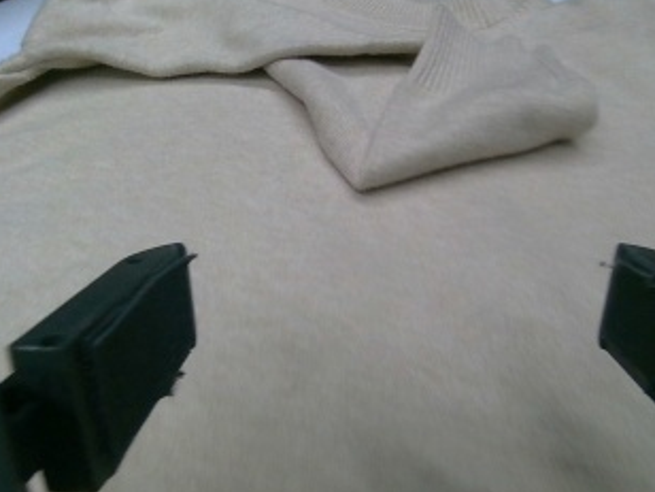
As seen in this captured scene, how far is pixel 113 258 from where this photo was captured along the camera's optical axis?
7.65 inches

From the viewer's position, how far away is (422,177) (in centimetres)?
21.2

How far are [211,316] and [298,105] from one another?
15.0 centimetres

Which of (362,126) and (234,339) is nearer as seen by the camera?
(234,339)

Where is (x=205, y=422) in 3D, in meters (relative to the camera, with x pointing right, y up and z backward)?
(-0.037, -0.053, -0.142)

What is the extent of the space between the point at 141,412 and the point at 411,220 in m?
0.139

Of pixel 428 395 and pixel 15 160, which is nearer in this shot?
pixel 428 395

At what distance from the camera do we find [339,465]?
0.129 m

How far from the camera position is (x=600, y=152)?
211mm

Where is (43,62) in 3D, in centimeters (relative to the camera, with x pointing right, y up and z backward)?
(-17.0, 11.0, -28.9)

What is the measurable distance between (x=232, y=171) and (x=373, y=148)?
0.069 metres

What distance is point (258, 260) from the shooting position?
0.186 m

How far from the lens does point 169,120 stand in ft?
0.882

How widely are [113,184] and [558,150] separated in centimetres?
21.5

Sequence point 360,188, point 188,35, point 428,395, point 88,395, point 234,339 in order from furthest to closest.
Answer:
point 188,35 → point 360,188 → point 234,339 → point 428,395 → point 88,395

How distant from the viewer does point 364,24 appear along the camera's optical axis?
343 millimetres

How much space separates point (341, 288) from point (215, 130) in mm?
134

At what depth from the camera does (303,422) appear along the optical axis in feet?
0.456

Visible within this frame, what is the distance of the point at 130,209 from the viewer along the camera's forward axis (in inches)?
8.48

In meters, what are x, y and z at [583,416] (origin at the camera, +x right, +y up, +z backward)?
(0.075, -0.050, -0.130)

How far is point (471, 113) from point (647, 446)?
154 mm

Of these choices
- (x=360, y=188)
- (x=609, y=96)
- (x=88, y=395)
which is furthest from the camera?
(x=609, y=96)

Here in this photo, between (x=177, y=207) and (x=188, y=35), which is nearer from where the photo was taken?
(x=177, y=207)
